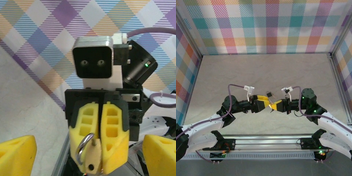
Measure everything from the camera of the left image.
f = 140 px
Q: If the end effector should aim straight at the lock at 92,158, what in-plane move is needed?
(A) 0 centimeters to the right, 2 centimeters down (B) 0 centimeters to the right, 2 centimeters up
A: A
